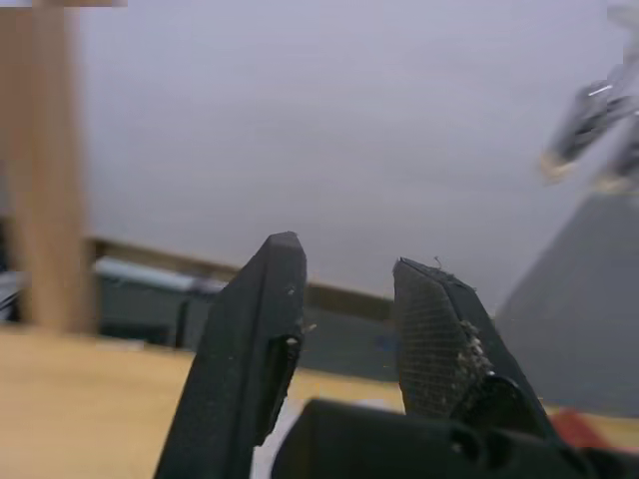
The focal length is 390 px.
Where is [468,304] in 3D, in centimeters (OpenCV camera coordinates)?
(2.8, 1.2, 7.4)

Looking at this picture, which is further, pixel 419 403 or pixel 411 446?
pixel 419 403

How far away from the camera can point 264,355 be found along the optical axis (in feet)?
0.198

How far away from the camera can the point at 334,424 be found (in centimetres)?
4.5

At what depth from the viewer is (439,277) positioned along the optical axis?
83 mm

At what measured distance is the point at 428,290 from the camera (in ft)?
0.267

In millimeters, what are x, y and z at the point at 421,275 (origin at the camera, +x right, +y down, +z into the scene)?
(23, 8, 87)

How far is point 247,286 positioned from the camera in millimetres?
71

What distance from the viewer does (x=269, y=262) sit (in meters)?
0.077

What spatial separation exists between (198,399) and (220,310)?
1.6cm

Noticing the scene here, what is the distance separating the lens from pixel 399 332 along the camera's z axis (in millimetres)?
90

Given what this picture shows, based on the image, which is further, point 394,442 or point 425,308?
point 425,308

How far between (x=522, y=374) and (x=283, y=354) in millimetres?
39

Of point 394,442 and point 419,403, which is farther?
point 419,403

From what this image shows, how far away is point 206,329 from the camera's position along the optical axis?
64mm

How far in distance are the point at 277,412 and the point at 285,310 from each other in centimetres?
1.8

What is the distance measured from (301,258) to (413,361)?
0.031m

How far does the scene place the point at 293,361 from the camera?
0.066 metres

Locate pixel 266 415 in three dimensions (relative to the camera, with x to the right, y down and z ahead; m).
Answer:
(-0.009, 0.030, 0.066)

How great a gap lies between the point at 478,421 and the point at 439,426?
0.020 metres

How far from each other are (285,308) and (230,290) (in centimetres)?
1.1
